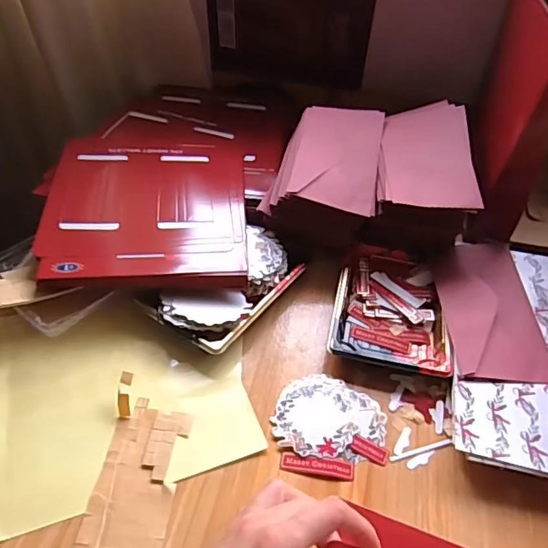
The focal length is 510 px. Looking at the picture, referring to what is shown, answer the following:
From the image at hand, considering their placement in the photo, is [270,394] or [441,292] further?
[441,292]

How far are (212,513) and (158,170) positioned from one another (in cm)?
39.6

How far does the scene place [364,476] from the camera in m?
0.409

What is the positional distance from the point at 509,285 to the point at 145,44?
0.610 m

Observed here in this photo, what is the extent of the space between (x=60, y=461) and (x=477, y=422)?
33.6cm

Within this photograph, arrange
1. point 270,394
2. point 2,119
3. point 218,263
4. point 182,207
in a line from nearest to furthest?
point 270,394, point 218,263, point 182,207, point 2,119

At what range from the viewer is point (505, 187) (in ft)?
1.829

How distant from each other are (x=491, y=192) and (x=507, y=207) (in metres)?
0.027

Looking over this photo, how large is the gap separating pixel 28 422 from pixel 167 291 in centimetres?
16.5

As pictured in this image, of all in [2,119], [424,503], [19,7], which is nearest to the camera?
[424,503]

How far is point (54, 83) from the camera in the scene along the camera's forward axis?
0.762 metres

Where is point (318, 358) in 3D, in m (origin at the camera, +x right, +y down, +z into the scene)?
(0.042, 0.081, 0.488)

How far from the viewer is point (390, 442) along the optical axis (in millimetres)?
429

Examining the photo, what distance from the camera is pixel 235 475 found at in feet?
1.324

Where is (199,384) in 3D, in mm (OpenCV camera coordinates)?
(-67, 99, 461)

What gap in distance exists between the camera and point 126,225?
1.762 feet

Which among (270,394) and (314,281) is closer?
(270,394)

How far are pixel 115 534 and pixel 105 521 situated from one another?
1.3 centimetres

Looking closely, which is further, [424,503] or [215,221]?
[215,221]

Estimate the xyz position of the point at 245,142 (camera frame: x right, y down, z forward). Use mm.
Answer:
(-39, -176, 689)

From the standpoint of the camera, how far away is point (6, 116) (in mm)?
819

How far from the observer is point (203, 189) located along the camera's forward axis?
0.597 meters

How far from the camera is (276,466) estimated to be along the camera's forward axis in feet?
1.346
